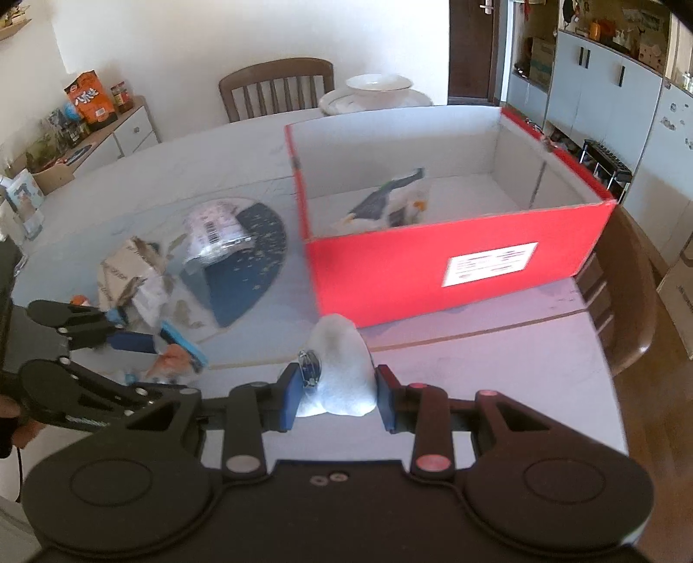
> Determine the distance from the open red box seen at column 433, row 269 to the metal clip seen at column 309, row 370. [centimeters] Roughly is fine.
~13 cm
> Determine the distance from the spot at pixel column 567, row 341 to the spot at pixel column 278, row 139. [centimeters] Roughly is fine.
~55 cm
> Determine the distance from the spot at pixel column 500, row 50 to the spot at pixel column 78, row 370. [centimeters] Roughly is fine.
~343 cm
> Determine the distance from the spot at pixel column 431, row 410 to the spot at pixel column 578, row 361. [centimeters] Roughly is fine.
~25 cm
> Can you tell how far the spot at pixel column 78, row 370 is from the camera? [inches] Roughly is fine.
Roughly 6 in.
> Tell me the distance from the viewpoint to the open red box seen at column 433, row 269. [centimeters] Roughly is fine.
Estimated at 23 cm.
